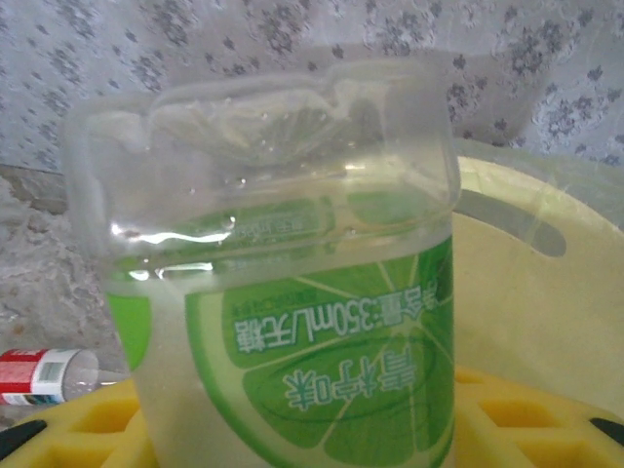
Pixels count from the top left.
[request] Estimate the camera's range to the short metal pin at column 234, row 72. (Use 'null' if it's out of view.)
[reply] null
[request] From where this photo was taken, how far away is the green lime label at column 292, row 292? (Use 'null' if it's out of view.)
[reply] 2 in
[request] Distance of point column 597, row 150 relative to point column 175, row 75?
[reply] 19 in
